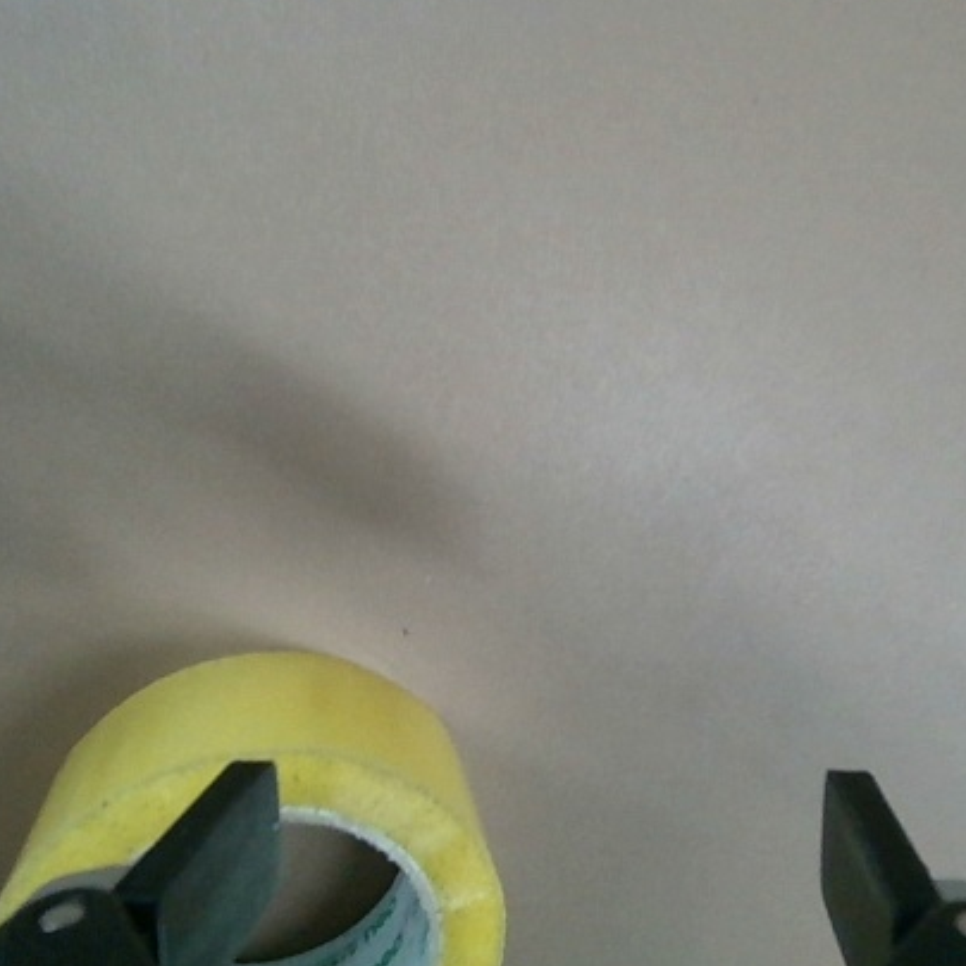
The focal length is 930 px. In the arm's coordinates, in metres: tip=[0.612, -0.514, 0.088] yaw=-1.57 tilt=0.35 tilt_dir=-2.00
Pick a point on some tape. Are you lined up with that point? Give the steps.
Tape: at (368, 759)
Spot straight below the gripper: (465, 628)
Gap right in the picture ≈ -0.029 m
Gap up in the picture ≈ -0.010 m
Picture right, in the arm's axes = (cos(yaw), sin(yaw)) = (cos(-1.57), sin(-1.57)) = (0.001, -1.000)
Picture up, in the arm's axes = (-sin(yaw), cos(yaw)) = (1.000, 0.001)
Move = gap right * picture right + gap up * picture up = -0.029 * (0.001, -1.000) + (-0.010) * (1.000, 0.001) = (-0.010, 0.029) m
Target = tip + move = (0.612, -0.514) + (-0.010, 0.029) = (0.602, -0.485) m
Distance to move = sqrt((-0.010)^2 + 0.029^2) = 0.031 m
Lined up (within 0.02 m)? 0.031 >= 0.02, so no
